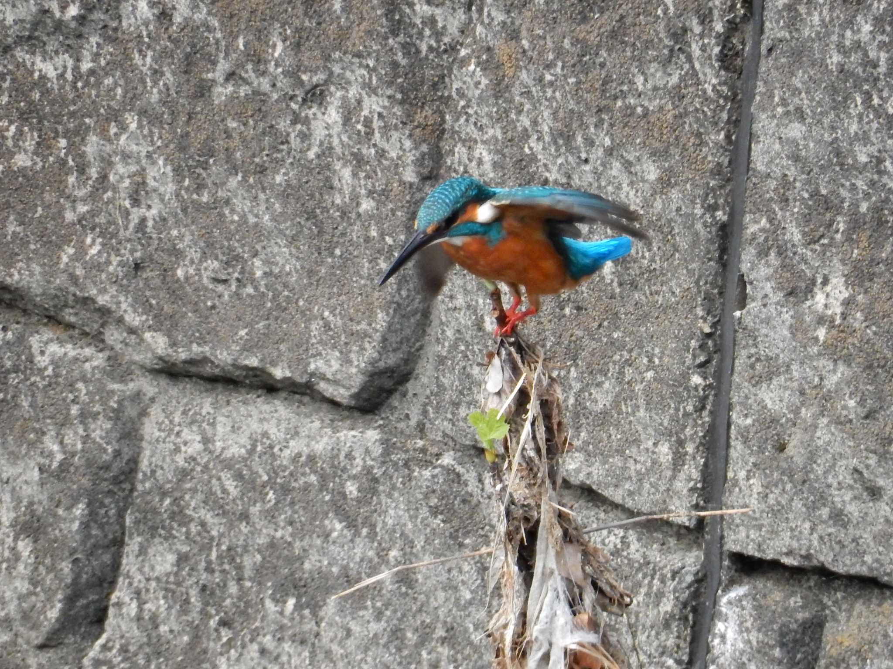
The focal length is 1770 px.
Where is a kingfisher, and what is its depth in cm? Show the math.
Position in the image: (518, 238)
Endpoints: (416, 233), (646, 238)
Size in pixels = sqrt((646 - 416)^2 + (238 - 233)^2) = 230 px
Real size ≈ 13.1 cm
Distance = focal length * real size / size in pixels = 1770 * 13.1 / 230 = 100.8 cm
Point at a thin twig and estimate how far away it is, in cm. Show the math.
Position in the image: (489, 551)
Endpoints: (331, 598), (749, 508)
Size in pixels = sqrt((749 - 331)^2 + (598 - 508)^2) = 428 px
Real size ≈ 23.6 cm
Distance = focal length * real size / size in pixels = 1770 * 23.6 / 428 = 97.6 cm
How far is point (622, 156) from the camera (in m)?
1.17
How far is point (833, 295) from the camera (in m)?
1.08
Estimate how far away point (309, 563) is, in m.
1.39
